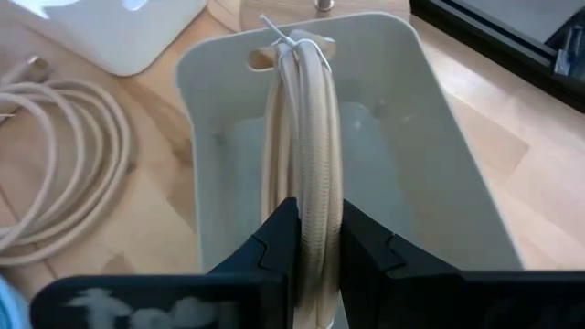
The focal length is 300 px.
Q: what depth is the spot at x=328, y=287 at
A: 9 centimetres
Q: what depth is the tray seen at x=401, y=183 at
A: 21 centimetres
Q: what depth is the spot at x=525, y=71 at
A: 24 centimetres
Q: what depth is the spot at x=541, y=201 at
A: 21 centimetres
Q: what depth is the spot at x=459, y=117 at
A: 23 centimetres
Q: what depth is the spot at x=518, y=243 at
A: 20 centimetres
